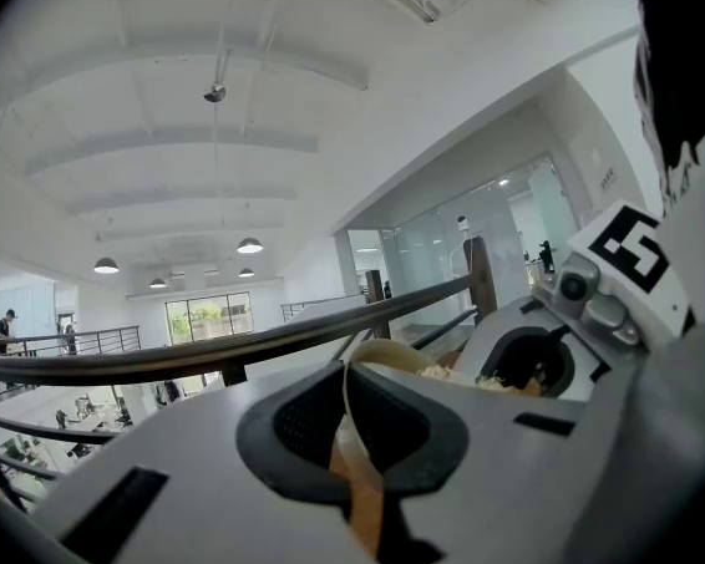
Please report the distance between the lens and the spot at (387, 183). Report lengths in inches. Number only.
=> 80.1
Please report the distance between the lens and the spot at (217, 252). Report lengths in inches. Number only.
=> 220.5
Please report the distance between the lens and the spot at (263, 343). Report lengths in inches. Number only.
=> 18.0
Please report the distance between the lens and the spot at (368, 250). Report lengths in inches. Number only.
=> 181.7
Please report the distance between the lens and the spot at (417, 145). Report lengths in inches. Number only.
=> 60.0
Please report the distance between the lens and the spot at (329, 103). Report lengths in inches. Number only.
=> 83.3
